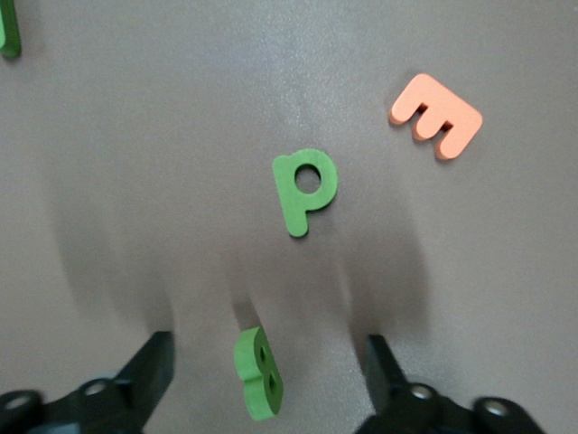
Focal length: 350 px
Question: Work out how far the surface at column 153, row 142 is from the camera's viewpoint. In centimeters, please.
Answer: The surface at column 153, row 142 sits about 14.7 centimeters away.

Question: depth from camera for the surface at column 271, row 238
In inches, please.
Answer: 5.8 inches, roughly.

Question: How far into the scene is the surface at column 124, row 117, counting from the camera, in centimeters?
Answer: Estimated at 14.7 centimeters.

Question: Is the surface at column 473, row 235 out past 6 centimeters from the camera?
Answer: Yes.

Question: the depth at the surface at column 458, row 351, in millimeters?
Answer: Somewhere near 145 millimeters.

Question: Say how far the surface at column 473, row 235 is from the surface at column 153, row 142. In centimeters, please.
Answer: The distance is about 13.8 centimeters.

